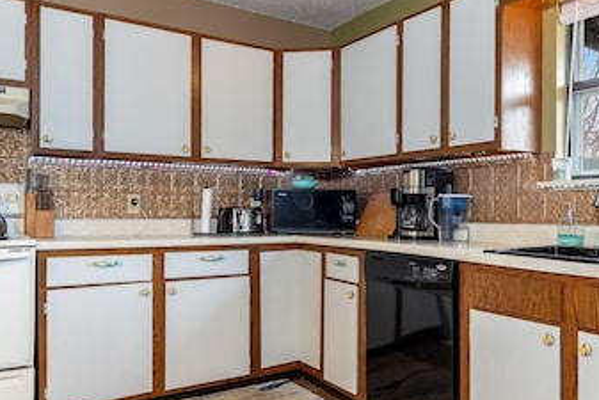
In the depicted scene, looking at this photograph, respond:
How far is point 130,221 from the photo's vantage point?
352 centimetres

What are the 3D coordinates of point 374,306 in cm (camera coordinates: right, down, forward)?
(38, 53, 269)

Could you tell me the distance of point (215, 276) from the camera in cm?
314

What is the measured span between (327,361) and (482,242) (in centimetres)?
109

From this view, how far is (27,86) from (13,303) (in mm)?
1122

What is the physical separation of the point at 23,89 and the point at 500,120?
237 cm

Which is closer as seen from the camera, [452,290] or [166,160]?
[452,290]

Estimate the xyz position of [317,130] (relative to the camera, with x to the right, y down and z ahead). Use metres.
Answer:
(0.13, -0.47, 3.71)

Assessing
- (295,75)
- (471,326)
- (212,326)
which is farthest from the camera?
(295,75)

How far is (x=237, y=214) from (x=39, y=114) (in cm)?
126

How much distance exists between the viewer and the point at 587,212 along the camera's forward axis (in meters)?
2.38

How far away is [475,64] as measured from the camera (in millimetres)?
2657

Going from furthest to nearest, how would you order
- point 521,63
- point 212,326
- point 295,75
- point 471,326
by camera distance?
point 295,75 > point 212,326 > point 521,63 > point 471,326

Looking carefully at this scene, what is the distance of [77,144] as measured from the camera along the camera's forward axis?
314 centimetres

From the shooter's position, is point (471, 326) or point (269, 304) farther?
point (269, 304)

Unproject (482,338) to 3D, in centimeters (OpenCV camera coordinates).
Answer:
(73, 55, 211)

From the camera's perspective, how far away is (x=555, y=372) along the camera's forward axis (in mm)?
1816

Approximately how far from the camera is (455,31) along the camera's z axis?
9.09 feet

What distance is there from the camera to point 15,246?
2.64m

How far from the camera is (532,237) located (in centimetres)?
261

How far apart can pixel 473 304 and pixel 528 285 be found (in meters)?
0.29

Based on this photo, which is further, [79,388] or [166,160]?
[166,160]

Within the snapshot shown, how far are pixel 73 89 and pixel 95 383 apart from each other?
1.55 m
